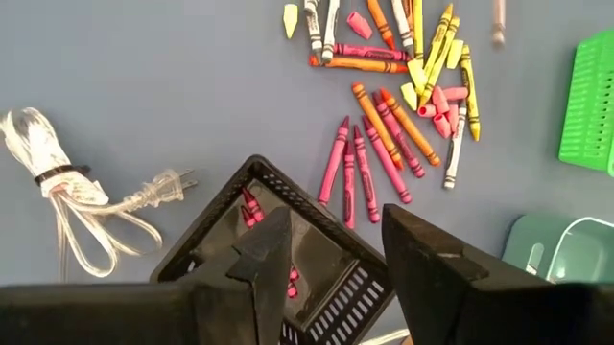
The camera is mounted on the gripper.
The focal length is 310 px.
- If the green tray at (x=587, y=143) were slid sideways to the farther side edge of the photo, which edge would it reach, right or left?
- Left.
- Tapping the green tray at (x=587, y=143) on its left edge sends it which way, toward the centre or away from the centre of the image?
- Away from the centre.
- If the gripper moved sideways into the pink crayon at (x=371, y=133), which side of the gripper, right or left, would lead into the contact, as the camera sees it?
- Right.
